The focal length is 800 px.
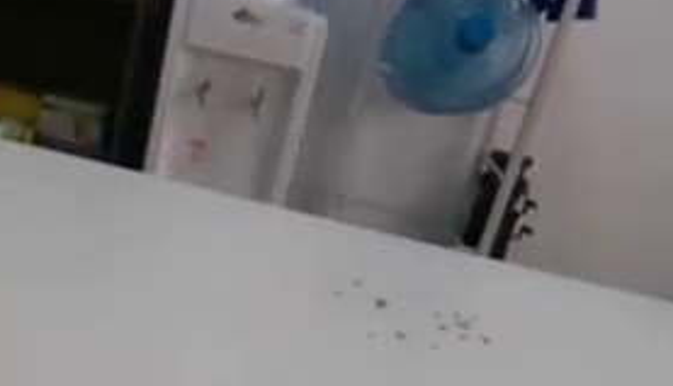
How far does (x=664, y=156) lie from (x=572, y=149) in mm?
213

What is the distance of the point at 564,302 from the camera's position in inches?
25.58

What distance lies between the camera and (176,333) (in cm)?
42.5

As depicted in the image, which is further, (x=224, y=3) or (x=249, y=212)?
(x=224, y=3)

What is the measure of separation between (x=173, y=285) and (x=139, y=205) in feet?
0.437

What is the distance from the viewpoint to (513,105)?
198.0cm

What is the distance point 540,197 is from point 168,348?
5.859 feet

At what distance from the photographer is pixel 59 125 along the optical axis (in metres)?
1.825

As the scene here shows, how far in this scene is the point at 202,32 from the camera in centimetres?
152.9

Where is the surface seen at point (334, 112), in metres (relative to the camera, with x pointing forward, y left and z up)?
(1.979, 0.016, 0.191)

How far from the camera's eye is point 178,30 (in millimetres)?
1532

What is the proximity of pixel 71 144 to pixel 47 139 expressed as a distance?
5.8 centimetres

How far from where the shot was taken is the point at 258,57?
1.552m

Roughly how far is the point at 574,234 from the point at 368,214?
0.515 metres

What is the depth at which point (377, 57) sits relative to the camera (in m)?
1.651

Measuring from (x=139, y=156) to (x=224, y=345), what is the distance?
4.828ft

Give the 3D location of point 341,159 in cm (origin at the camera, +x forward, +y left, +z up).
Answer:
(200.7, -0.2, 8.1)

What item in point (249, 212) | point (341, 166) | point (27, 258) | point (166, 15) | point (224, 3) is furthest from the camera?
point (341, 166)

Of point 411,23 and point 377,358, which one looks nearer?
point 377,358

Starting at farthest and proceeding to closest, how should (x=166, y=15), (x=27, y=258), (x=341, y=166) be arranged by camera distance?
(x=341, y=166) → (x=166, y=15) → (x=27, y=258)

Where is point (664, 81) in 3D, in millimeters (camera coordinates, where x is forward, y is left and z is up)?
(2032, -736, 251)

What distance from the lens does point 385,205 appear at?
2.065 m

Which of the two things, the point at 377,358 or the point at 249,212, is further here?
the point at 249,212
